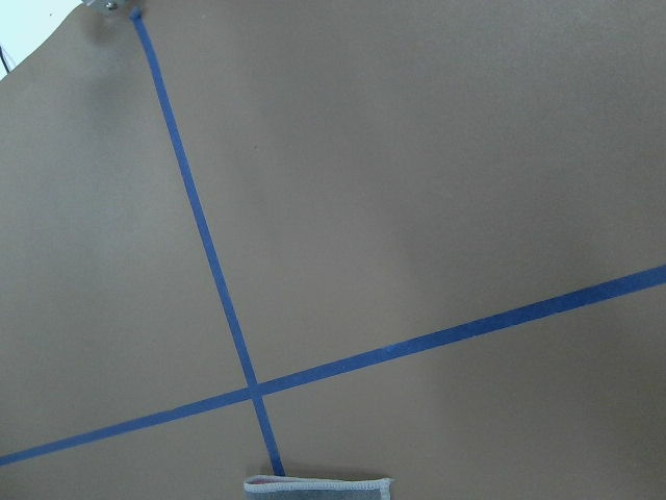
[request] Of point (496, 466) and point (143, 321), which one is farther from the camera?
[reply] Point (143, 321) is deeper.
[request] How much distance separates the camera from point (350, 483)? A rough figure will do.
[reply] Roughly 352 mm from the viewpoint.
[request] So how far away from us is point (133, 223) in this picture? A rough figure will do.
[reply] 452 mm from the camera.
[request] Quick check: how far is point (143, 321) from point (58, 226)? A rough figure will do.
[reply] About 148 mm apart.
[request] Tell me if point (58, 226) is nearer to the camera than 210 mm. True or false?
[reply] False
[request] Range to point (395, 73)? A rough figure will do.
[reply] Roughly 341 mm.
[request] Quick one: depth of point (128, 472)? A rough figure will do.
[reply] It's about 460 mm away.
